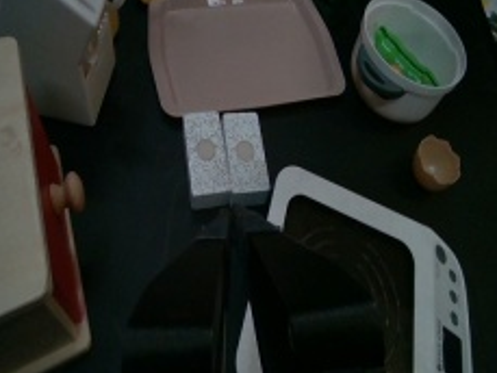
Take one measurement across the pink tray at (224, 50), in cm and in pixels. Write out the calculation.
Actual size ≈ 25.0 cm
Opposite edges: (150, 57), (331, 39)
Apparent size = √((331 - 150)² + (57 - 39)²) = 182 px
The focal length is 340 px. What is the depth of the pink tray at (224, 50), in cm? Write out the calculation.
Depth = focal length × actual size / apparent size = 340 × 25.0 / 182 = 46.7 cm
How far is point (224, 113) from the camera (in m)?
0.403
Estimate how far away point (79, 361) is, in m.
0.278
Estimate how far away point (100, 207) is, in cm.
33.8
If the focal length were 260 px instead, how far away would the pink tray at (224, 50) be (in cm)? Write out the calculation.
Depth = focal length × actual size / apparent size = 260 × 25.0 / 182 = 35.7 cm
